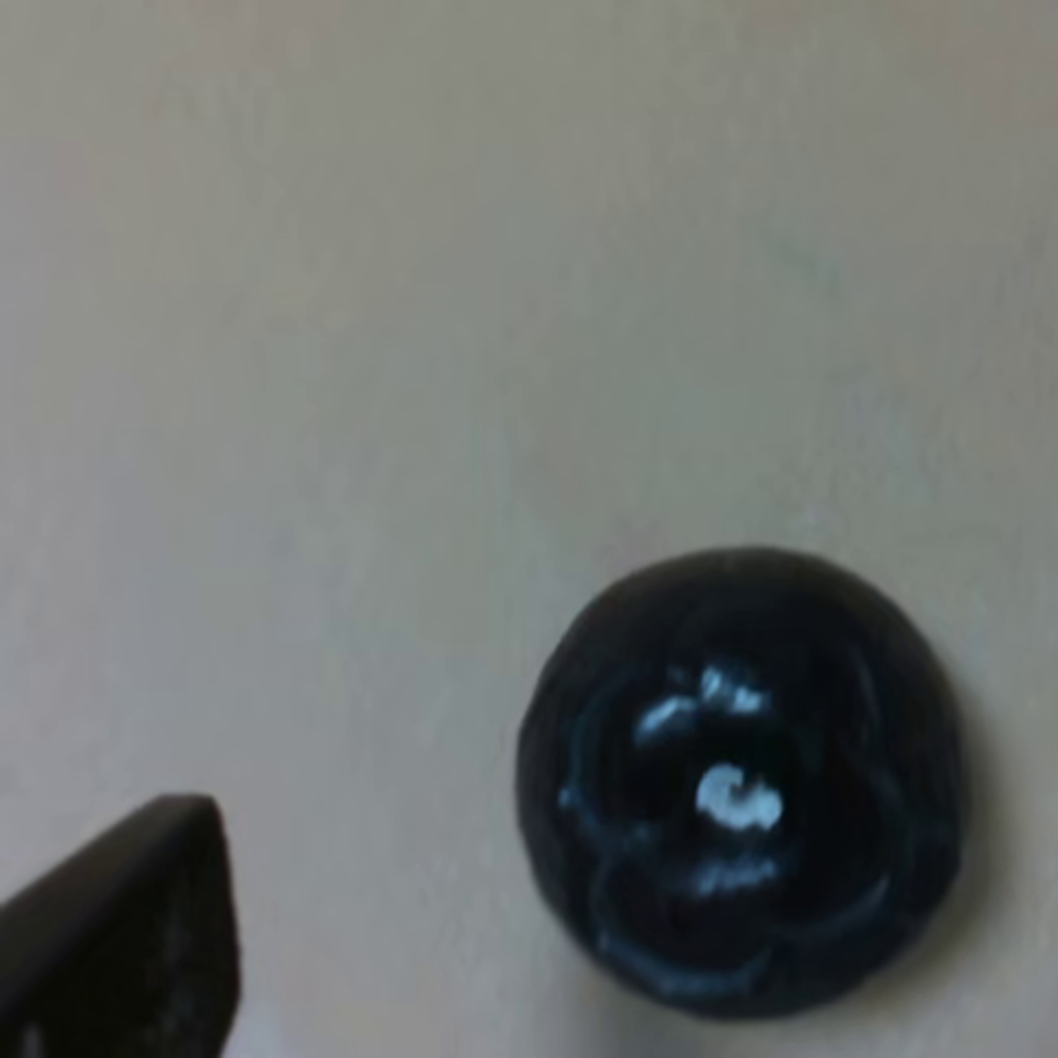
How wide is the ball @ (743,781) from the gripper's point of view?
54mm
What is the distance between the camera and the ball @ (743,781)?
152mm
